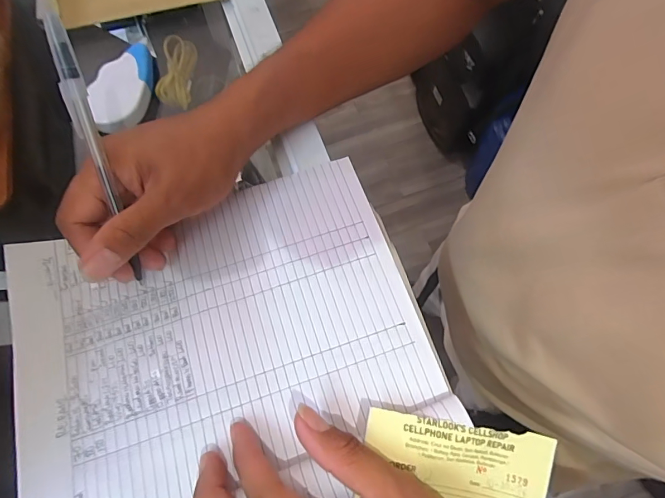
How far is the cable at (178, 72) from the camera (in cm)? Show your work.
Endpoints: (183, 39), (171, 106)
Actual size ≈ 10.1 cm
Size in the image = √((183 - 171)² + (106 - 39)²) = 68 px
Focal length ≈ 420 px
Depth = focal length × actual size / size in the image = 420 × 10.1 / 68 = 62.4 cm
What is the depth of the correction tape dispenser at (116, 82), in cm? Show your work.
Endpoints: (130, 45), (130, 127)
Actual size ≈ 6.6 cm
Size in the image = 127 - 45 = 82 px
Depth = focal length × actual size / size in the image = 420 × 6.6 / 82 = 33.8 cm
